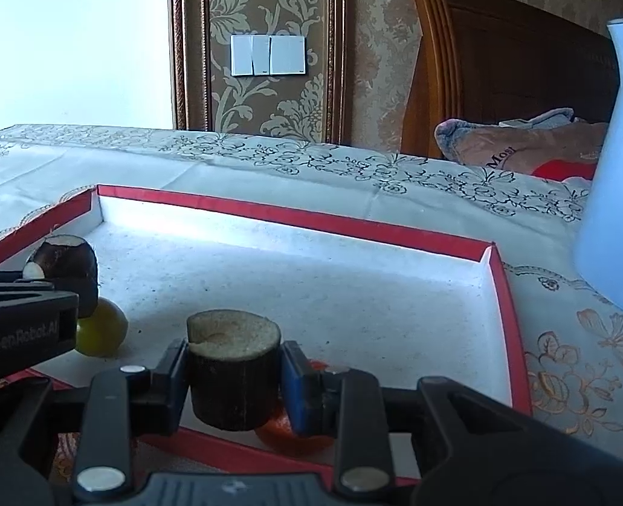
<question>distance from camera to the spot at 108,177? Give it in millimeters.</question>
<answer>around 457 millimeters</answer>
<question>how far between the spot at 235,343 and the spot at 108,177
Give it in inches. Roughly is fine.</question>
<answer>around 16 inches</answer>
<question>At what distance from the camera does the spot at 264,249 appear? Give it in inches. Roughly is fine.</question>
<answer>around 13 inches</answer>
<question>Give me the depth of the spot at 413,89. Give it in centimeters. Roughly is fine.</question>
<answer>around 115 centimeters</answer>
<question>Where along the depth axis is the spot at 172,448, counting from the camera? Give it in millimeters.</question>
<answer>around 169 millimeters</answer>
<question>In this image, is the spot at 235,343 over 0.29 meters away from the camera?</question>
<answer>no</answer>
